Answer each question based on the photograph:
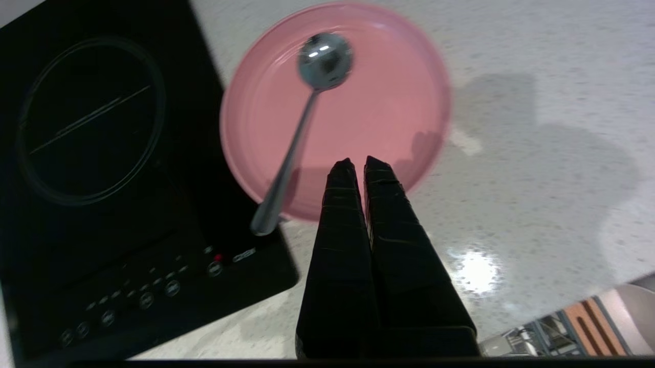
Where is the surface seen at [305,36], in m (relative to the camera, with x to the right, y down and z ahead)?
(-0.020, -0.149, 0.321)

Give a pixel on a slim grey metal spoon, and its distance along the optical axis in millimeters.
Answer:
(301, 127), 312 millimeters

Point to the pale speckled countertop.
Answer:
[538,153]

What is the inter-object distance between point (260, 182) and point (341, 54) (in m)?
0.141

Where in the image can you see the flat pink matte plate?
(369, 117)

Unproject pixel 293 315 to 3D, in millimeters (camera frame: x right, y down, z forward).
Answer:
(-28, 112, 294)

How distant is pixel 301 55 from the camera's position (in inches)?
12.40

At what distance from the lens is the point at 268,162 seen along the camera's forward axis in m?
0.315

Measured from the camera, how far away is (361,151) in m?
0.303

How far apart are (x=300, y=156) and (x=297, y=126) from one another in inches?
1.11

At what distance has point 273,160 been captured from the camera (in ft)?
1.031

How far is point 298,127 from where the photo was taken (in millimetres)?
312

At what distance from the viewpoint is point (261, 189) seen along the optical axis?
30.0 cm

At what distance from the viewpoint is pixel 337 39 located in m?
0.310

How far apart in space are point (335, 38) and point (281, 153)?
4.70 inches

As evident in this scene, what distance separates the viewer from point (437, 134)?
0.285 metres

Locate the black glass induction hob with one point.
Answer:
[102, 178]
